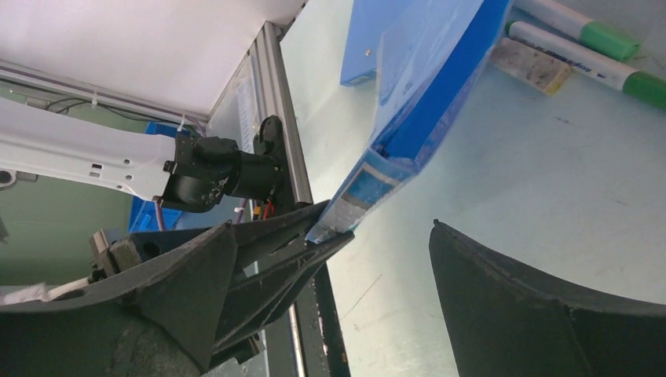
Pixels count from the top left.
To reach the green marker at <602, 38>, the hand has to go right.
The axial distance from the jaws to the green marker at <602, 38> is 113 millimetres.
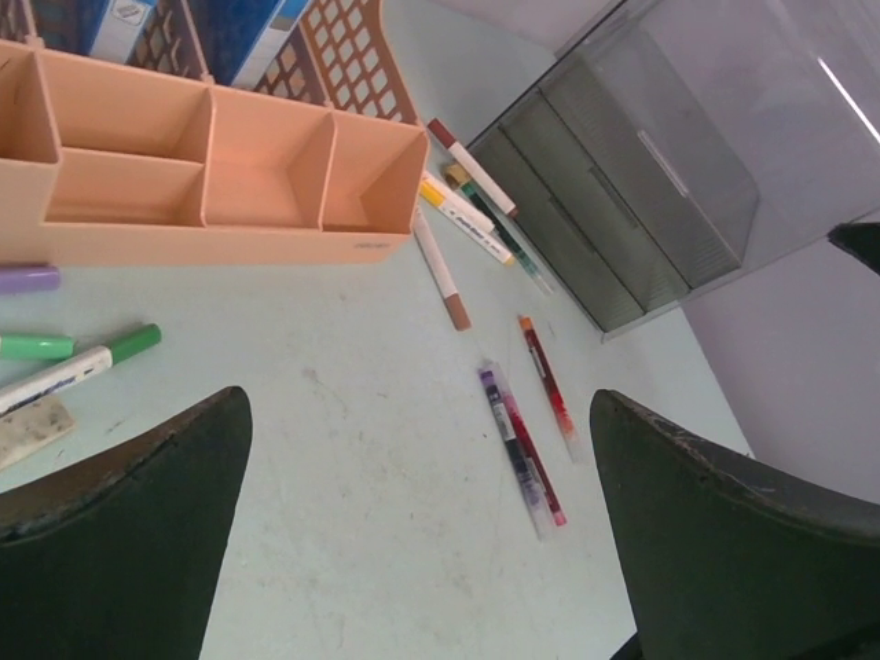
To reach the red pen at <576, 450>, the hand has to go right.
The axial distance from the jaws to the red pen at <576, 450> is 173 millimetres.
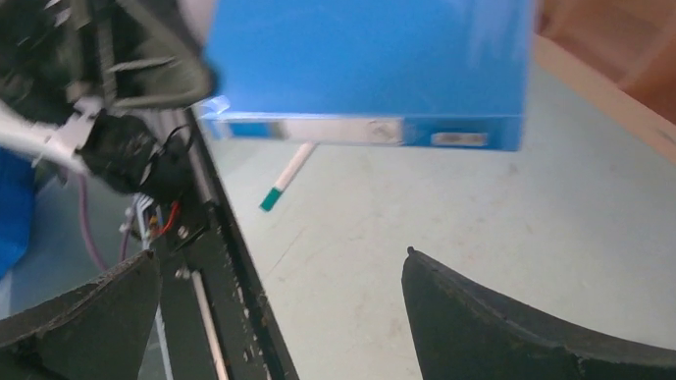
To reach the rack at <618, 18>, the hand has to go right.
The axial distance from the jaws to the rack at <618, 18> is 256 millimetres.
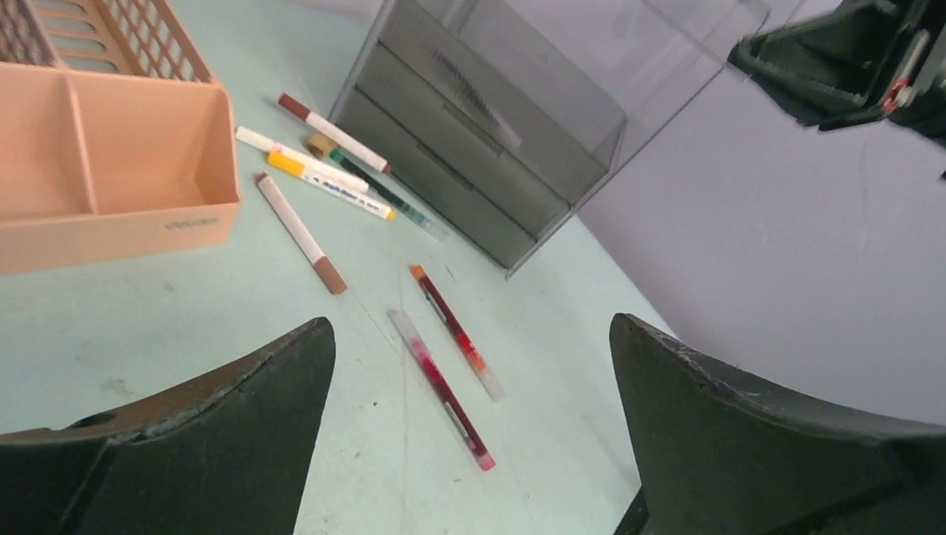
To reach the red-orange pen at <435, 298>, the hand has to go left.
The axial distance from the jaws to the red pen at <402, 322> is 138 millimetres.
